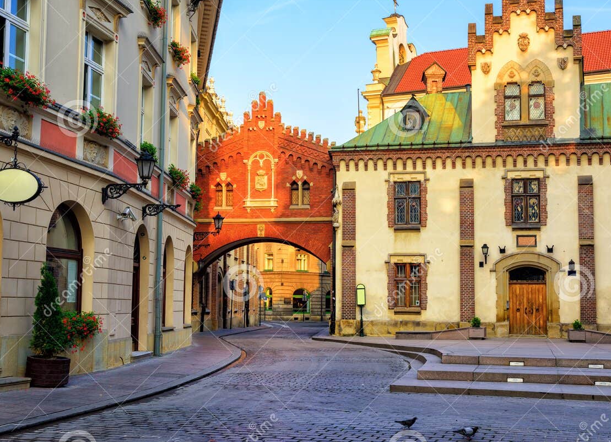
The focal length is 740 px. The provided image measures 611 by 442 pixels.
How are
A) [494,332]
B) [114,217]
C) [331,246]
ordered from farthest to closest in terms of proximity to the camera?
1. [331,246]
2. [494,332]
3. [114,217]

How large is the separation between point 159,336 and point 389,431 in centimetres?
1248

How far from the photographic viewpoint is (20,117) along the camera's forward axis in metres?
13.5

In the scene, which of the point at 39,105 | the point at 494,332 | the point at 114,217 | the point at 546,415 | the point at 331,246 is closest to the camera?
the point at 546,415

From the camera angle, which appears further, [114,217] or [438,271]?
[438,271]

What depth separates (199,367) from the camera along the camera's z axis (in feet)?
60.2

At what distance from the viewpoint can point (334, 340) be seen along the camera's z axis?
32152mm

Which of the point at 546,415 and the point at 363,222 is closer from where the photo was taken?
the point at 546,415

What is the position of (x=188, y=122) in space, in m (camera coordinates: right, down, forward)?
(-4.27, -3.60, 27.18)

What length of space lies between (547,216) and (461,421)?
2245 centimetres

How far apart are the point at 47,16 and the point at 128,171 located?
5266 mm

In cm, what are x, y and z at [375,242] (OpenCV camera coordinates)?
(320, 98, 3381)

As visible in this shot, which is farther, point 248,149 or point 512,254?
point 248,149

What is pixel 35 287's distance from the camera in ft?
46.5

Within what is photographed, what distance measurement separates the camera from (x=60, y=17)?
15052mm

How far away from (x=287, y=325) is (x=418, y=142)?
93.4ft

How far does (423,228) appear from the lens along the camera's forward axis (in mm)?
33088

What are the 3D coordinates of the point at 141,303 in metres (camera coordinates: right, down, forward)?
(-4.65, 2.35, 21.27)

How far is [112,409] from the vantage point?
1159 cm

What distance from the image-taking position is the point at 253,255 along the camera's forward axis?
63.6 m

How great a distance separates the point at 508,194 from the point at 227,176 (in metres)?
15.1

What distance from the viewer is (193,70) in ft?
94.3

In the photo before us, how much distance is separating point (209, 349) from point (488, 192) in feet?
47.4
